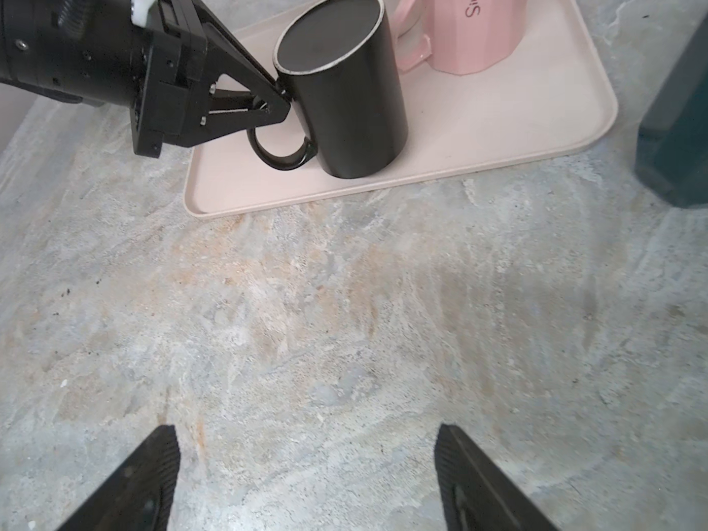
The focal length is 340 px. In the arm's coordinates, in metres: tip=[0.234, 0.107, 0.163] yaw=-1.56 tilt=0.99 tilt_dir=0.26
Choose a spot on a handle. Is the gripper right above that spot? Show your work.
Handle: at (421, 52)
Where the gripper would land: (393, 438)
Gap right in the picture ≈ 0.064 m
Gap up in the picture ≈ 0.303 m
Picture right, in the arm's axes = (cos(yaw), sin(yaw)) = (cos(-1.56), sin(-1.56)) = (0.011, -1.000)
Picture up, in the arm's axes = (-sin(yaw), cos(yaw)) = (1.000, 0.011)
Move = gap right × picture right + gap up × picture up = 0.064 × (0.011, -1.000) + 0.303 × (1.000, 0.011) = (0.304, -0.061) m
Goal = tip + move = (0.234, 0.107) + (0.304, -0.061) = (0.538, 0.046) m
Length of the move = √(0.304² + (-0.061)²) = 0.310 m
Lined up (within 0.02 m)? 0.310 ≥ 0.02, so no
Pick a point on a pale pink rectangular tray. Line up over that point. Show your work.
Pale pink rectangular tray: at (532, 109)
Where the gripper would land: (393, 438)
Gap right in the picture ≈ 0.138 m
Gap up in the picture ≈ 0.223 m
Picture right, in the arm's axes = (cos(yaw), sin(yaw)) = (cos(-1.56), sin(-1.56)) = (0.011, -1.000)
Picture up, in the arm's axes = (-sin(yaw), cos(yaw)) = (1.000, 0.011)
Move = gap right × picture right + gap up × picture up = 0.138 × (0.011, -1.000) + 0.223 × (1.000, 0.011) = (0.225, -0.136) m
Goal = tip + move = (0.234, 0.107) + (0.225, -0.136) = (0.459, -0.029) m
Length of the move = √(0.225² + (-0.136)²) = 0.263 m
Lined up before moving (within 0.02 m)? 0.263 ≥ 0.02, so no
